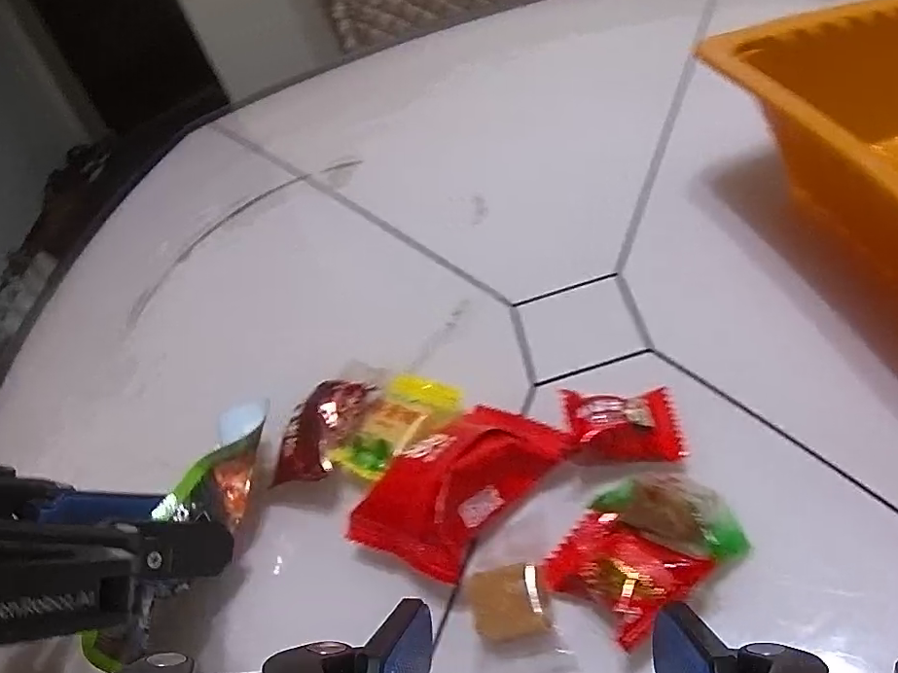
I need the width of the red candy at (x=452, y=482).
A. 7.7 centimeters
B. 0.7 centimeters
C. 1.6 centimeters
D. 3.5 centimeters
D
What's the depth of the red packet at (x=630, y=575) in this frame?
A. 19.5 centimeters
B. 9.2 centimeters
A
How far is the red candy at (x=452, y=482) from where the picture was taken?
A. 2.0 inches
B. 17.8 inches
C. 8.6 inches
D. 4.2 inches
C
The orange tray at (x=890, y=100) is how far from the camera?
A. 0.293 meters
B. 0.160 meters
A
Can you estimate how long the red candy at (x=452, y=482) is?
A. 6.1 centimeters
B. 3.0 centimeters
A
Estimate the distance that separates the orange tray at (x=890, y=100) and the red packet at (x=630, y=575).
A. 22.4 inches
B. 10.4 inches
B
